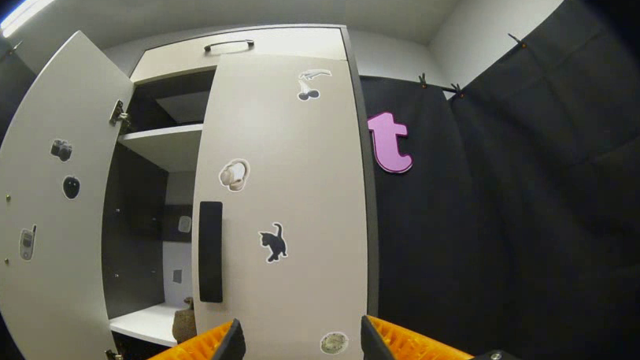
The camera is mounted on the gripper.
Identify whichever of the black handle seen at (210,251) and the shoe seen at (183,322) lies farther from the camera.
shoe

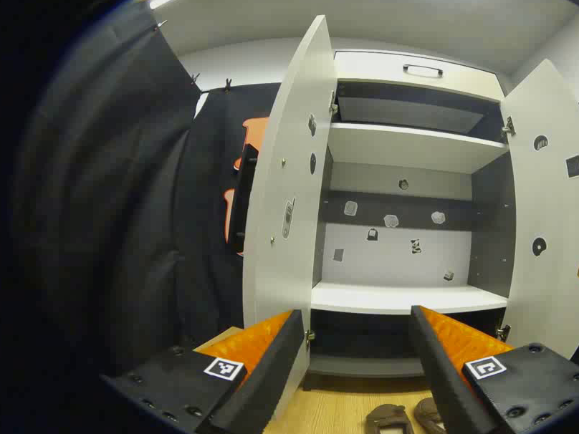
Identify whichever of the open shoe cabinet seen at (400,231) and the point at (443,322) lies farther from the camera.
open shoe cabinet seen at (400,231)

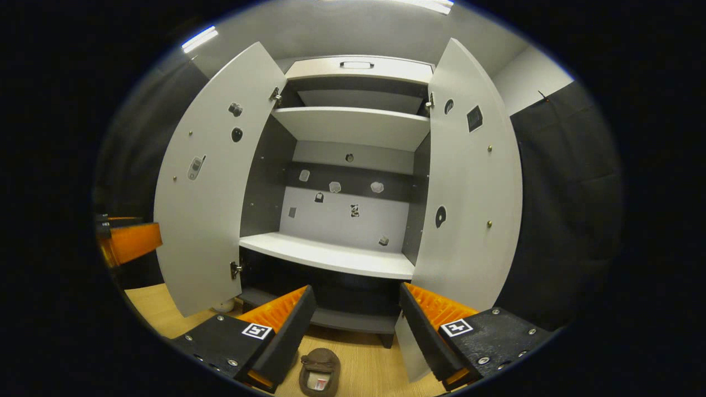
Identify whichever of the point at (220,166) and the open white two-door shoe cabinet seen at (354,165) lies farther from the camera.
open white two-door shoe cabinet seen at (354,165)

